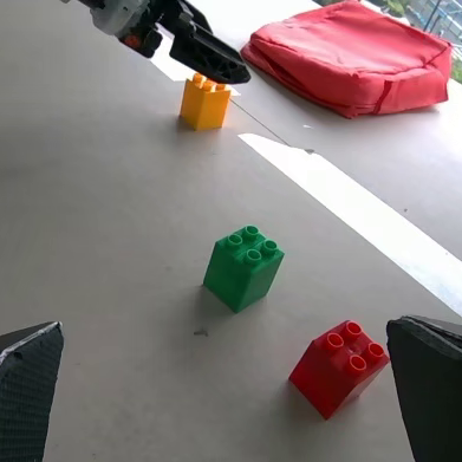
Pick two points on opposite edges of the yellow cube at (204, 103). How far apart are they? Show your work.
Physical span ≈ 4.1 cm
Endpoints: (183, 98), (226, 109)
Span in the image = √((226 − 183)² + (109 − 98)²) = 44 px
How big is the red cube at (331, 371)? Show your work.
Physical span ≈ 4.7 cm
Endpoints: (304, 396), (369, 337)
Span in the image = √((369 − 304)² + (396 − 337)²) = 88 px
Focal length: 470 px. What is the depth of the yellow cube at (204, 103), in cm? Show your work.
Depth = focal length × physical span ÷ span in the image = 470 × 4.1 ÷ 44 = 43.8 cm
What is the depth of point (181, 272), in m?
0.30
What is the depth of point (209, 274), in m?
0.29
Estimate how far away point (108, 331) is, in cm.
26.1
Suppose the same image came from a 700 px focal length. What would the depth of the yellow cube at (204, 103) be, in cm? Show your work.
Depth = focal length × physical span ÷ span in the image = 700 × 4.1 ÷ 44 = 65.2 cm
